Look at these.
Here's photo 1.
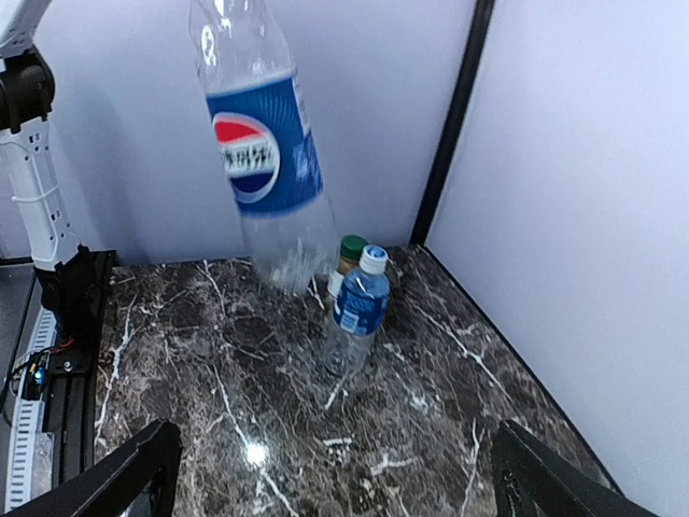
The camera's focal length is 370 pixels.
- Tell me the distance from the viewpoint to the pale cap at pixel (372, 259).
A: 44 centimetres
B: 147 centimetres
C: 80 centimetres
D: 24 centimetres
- A
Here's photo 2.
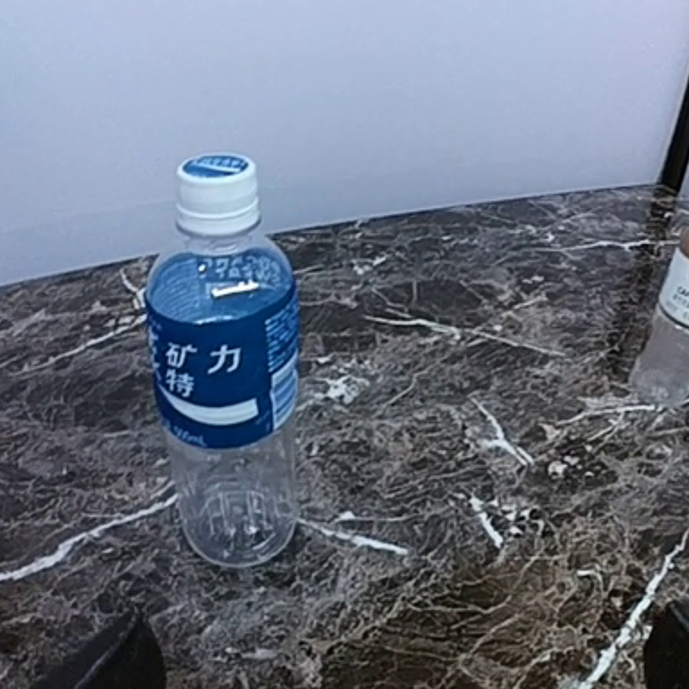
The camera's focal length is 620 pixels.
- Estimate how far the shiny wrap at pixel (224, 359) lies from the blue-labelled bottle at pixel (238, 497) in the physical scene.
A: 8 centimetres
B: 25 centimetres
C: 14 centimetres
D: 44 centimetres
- A
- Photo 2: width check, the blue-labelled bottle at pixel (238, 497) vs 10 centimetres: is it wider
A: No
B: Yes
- A
